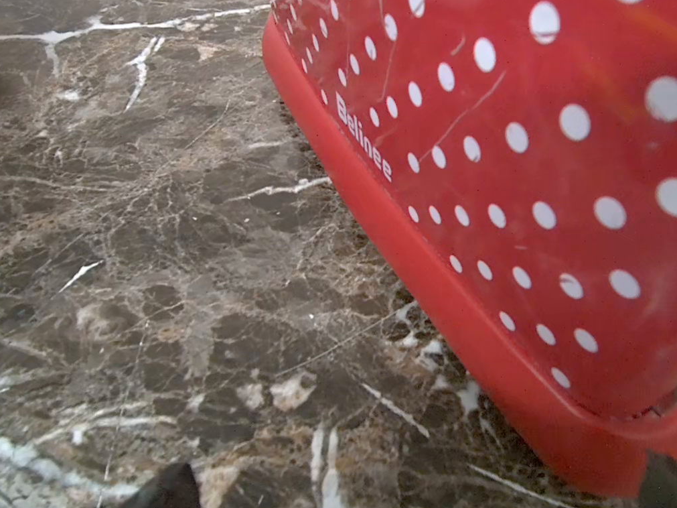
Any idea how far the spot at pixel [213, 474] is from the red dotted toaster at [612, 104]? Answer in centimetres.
16.1 centimetres.
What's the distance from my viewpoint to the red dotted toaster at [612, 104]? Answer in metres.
0.065 metres.
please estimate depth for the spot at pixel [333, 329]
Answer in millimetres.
189 millimetres.
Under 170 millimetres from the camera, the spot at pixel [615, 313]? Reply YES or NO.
YES.
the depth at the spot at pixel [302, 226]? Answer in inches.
8.7 inches.
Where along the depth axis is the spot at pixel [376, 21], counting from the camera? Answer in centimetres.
12.1 centimetres.
